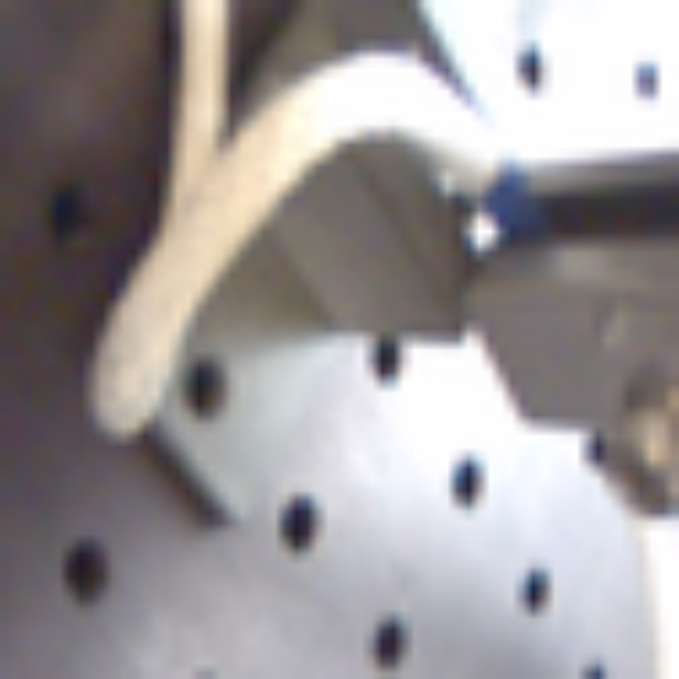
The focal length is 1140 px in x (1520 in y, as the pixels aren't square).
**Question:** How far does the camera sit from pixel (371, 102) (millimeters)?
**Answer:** Its depth is about 115 mm.

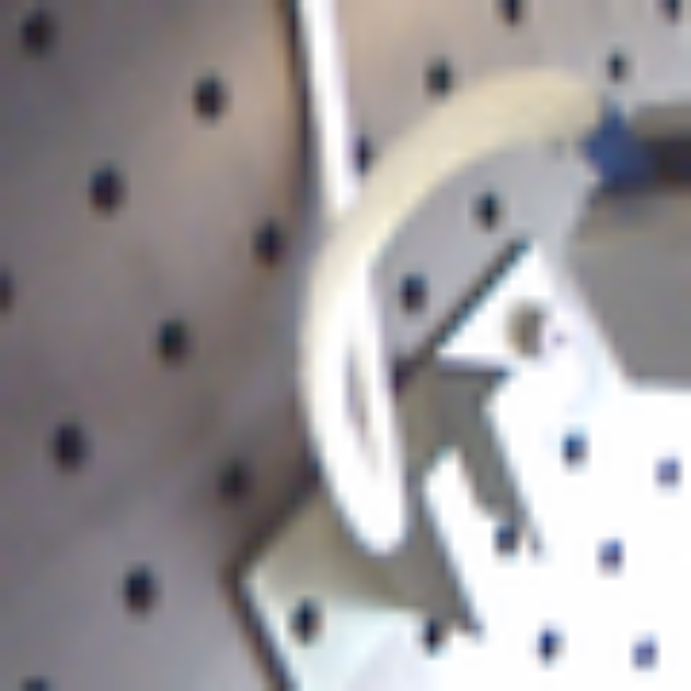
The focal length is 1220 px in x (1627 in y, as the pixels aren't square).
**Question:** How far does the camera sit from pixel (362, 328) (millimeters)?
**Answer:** Its depth is about 220 mm.

